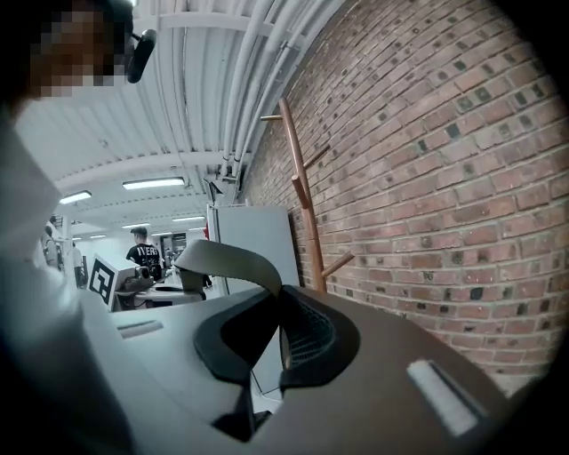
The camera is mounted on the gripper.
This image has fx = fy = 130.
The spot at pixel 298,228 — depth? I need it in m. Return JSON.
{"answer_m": 0.996}
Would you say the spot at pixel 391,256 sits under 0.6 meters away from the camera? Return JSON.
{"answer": true}
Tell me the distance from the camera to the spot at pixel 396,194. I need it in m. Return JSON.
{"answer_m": 0.383}
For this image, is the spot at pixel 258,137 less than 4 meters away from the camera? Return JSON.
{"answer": true}
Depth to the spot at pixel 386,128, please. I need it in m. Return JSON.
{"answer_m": 0.359}
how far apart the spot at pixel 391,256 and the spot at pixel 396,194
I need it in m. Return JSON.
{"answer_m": 0.228}
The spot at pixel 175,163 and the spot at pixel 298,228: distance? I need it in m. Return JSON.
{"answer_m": 2.312}
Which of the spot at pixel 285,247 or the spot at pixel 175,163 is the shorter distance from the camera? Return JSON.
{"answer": "spot at pixel 285,247"}
